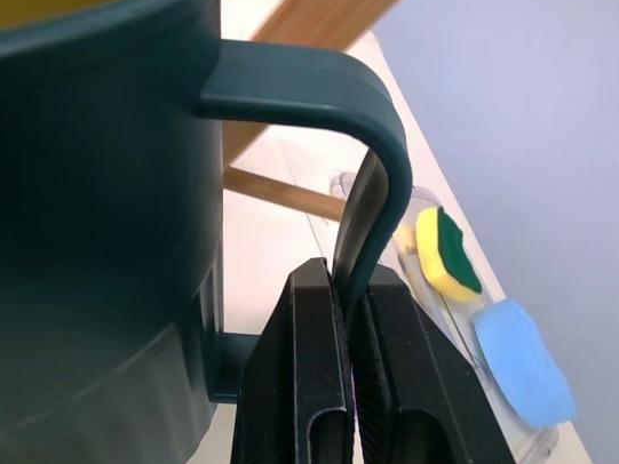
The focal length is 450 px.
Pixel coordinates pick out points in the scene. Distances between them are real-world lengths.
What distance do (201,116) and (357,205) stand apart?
0.028 metres

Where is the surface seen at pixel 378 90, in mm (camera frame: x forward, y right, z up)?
(64, 10, 20)

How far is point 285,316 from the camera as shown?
7.2 cm

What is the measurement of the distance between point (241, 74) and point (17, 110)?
2.8cm

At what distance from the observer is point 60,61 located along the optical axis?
4.4 centimetres

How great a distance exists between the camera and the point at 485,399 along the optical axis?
0.205 feet

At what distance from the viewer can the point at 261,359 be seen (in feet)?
0.214

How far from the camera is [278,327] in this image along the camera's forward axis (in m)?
0.070

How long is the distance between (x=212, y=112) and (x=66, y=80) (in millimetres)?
18

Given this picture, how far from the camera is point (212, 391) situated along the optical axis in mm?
108

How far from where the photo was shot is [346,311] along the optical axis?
0.077 metres

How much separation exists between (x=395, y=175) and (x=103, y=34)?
0.039 meters

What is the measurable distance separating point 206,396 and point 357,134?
0.251ft

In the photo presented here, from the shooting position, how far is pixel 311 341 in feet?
0.215

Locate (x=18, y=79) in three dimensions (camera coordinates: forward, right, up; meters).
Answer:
(0.043, -0.028, 0.015)

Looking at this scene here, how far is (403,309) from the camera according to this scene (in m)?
0.073

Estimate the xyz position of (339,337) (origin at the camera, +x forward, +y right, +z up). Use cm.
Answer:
(6.7, 0.4, -1.6)
